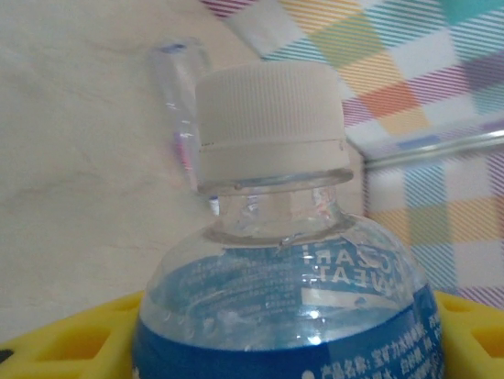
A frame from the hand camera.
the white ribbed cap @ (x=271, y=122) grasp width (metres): 0.034
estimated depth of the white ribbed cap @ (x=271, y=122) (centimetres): 7.6
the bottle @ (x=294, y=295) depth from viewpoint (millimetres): 62
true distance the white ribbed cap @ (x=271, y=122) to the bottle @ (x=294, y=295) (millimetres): 35
